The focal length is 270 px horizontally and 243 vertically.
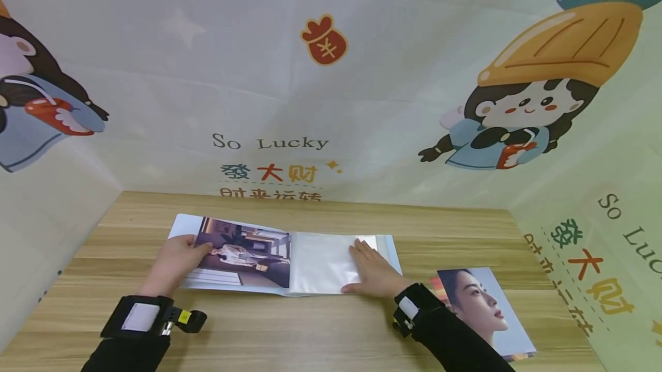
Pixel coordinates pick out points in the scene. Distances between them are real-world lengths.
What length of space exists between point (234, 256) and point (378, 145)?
35.7 centimetres

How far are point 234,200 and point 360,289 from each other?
1.270 feet

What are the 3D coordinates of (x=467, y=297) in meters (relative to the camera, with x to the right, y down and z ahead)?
(0.265, 0.260, 0.551)

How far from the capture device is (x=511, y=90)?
1.373ft

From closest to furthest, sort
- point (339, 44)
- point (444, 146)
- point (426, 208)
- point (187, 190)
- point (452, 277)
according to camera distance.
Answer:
point (339, 44) → point (444, 146) → point (452, 277) → point (187, 190) → point (426, 208)

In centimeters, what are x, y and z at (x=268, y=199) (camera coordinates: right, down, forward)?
(-18.0, 4.1, 68.0)

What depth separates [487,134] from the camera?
50.6 centimetres

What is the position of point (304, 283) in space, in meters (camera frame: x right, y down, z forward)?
(-0.067, 0.211, 0.513)

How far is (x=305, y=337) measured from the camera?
468 mm

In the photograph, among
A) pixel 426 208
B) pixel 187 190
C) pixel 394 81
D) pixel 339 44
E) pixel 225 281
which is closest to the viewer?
pixel 339 44

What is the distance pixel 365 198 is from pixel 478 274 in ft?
1.030

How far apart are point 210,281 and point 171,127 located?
0.995 feet

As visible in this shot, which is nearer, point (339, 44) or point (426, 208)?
point (339, 44)

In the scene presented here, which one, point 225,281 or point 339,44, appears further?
point 225,281

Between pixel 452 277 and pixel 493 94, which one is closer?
pixel 493 94

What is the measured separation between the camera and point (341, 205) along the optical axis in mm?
694

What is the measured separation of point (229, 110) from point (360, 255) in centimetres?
38.6

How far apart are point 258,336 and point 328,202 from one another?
35.4 centimetres

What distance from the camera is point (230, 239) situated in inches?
19.94

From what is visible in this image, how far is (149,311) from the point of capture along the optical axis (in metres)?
0.330

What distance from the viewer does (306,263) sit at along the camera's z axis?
537mm

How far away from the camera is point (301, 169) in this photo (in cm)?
58.5

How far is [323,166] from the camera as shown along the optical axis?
0.580 m
